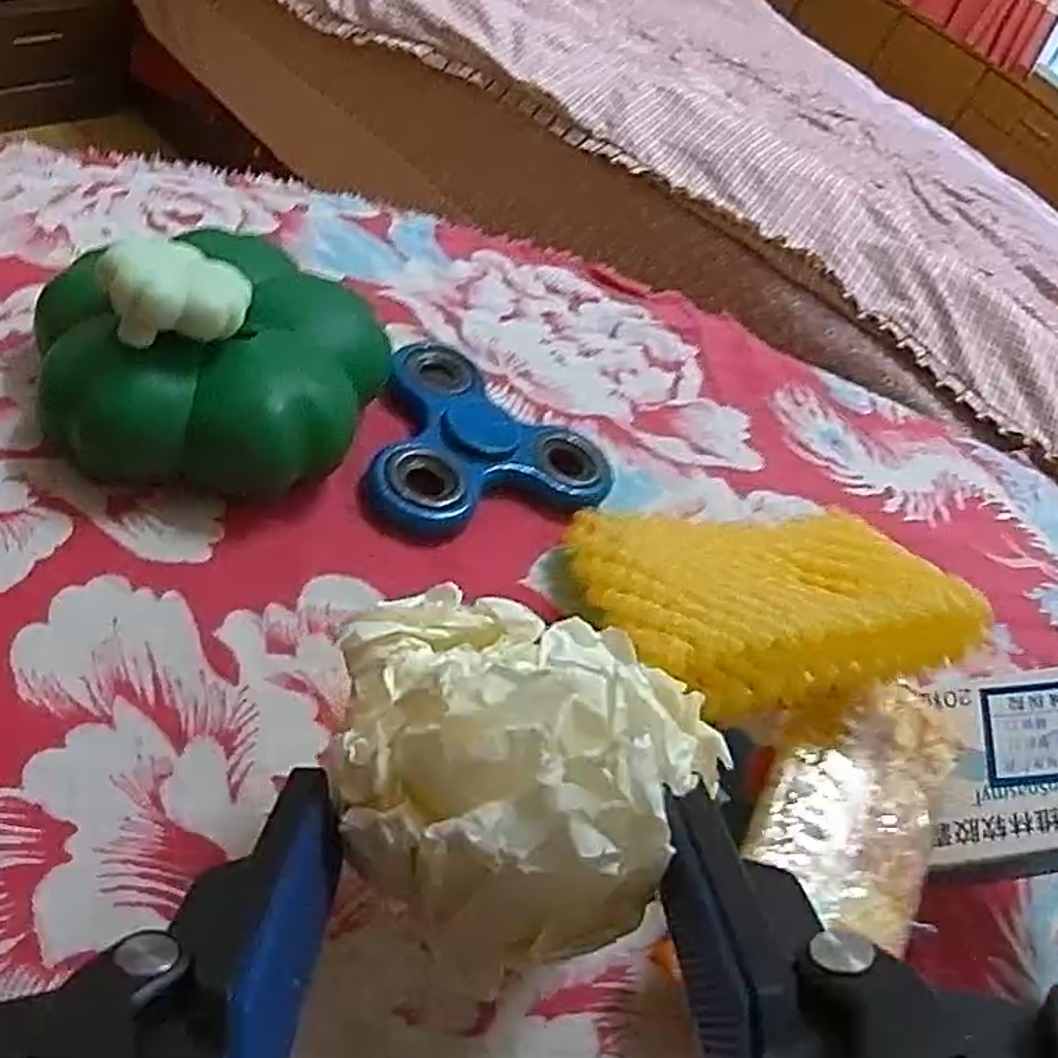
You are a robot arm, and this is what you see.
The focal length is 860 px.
- If a zoomed-in crop is centered on the green toy and I want it on the bundled white glove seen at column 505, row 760 instead, which way do I slide the crop, left or right?
- right
- Which of the bundled white glove or the green toy could the wrist camera touch with a shorter straight move?
- the bundled white glove
- For someone standing behind the camera and looking the same way, is the green toy to their left or right?
- left
- If the picture were flipped upside down, would the bundled white glove be above the green toy?
- yes
- Viewing this photo on a small screen that starts at the top and scrolls down, which of the green toy or the bundled white glove comes into view last?
- the bundled white glove
